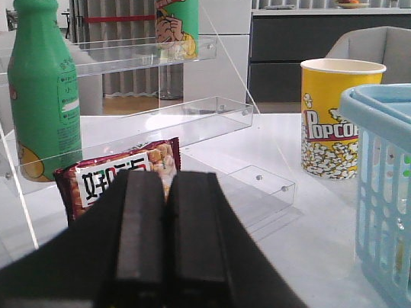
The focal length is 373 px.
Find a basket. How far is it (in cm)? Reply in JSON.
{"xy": [384, 176], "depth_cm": 33.6}
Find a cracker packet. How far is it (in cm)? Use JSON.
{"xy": [98, 180], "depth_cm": 35.9}
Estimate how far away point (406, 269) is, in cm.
32.0
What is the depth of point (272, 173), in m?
0.628
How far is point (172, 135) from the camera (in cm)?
47.5
